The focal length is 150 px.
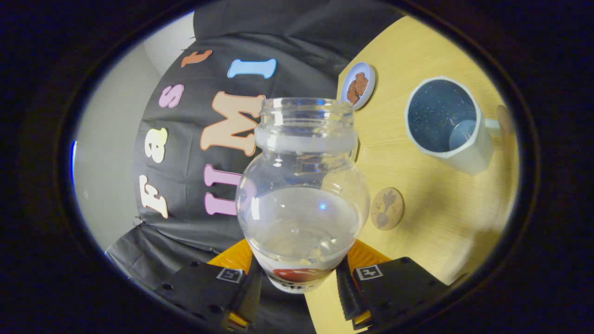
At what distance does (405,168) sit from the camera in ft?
0.74

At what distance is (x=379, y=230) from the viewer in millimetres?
246

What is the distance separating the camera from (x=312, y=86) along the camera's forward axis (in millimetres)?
672

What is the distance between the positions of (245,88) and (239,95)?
53mm

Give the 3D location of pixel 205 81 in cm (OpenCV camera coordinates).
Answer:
(-56.9, -63.1, 61.0)

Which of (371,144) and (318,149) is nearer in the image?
(318,149)

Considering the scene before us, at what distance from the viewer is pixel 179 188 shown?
68.4 centimetres

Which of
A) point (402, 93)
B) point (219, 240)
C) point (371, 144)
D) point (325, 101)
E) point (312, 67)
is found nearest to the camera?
point (325, 101)

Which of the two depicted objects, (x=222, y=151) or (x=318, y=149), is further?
(x=222, y=151)

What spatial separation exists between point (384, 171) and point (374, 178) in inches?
1.28

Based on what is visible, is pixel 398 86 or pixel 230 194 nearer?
pixel 398 86

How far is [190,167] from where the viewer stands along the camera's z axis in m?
0.67

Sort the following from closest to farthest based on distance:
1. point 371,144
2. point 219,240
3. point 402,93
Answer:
point 402,93 < point 371,144 < point 219,240

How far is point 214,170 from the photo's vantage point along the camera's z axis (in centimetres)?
68.8

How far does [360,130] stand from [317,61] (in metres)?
0.64

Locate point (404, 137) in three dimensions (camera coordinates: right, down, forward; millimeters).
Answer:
(199, -78, 235)

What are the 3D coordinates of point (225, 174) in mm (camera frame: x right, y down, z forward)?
(-375, 7, 697)

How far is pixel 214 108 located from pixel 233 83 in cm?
19.3

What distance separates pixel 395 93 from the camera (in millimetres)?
248

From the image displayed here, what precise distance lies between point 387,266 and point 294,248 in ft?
0.19

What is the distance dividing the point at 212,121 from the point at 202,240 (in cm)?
82.0

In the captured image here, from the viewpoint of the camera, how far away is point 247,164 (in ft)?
2.31

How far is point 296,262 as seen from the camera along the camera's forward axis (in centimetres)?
6.3
